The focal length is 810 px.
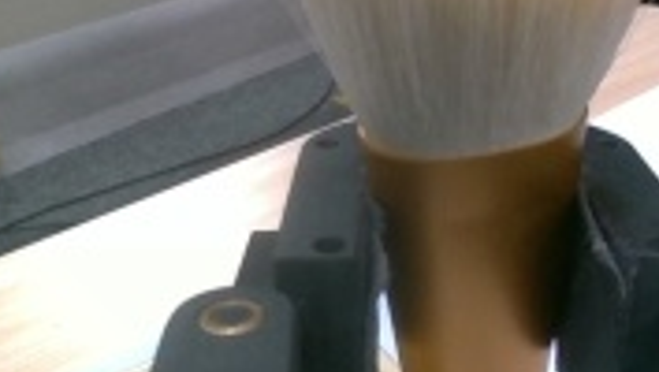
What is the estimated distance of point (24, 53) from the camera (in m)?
1.45

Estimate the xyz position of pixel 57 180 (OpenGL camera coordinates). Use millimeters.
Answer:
(-491, 12, -1507)

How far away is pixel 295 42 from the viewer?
1868 mm

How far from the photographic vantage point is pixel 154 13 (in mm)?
1584

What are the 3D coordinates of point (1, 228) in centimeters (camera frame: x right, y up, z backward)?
(-54.5, -6.9, -139.5)

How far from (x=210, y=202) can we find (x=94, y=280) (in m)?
0.07

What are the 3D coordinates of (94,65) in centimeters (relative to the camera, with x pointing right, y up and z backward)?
(-44.4, 23.2, -155.9)

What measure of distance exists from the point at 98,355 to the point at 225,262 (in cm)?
6.9

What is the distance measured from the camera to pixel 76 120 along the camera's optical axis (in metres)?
1.62

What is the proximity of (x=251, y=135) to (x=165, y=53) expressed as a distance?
24.2 centimetres

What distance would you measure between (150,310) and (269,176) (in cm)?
10.8

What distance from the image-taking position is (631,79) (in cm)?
49.0

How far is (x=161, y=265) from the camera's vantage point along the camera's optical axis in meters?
0.36

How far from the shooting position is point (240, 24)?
1731 millimetres

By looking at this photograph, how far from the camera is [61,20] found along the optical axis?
4.650ft

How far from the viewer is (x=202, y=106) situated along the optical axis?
5.624 feet
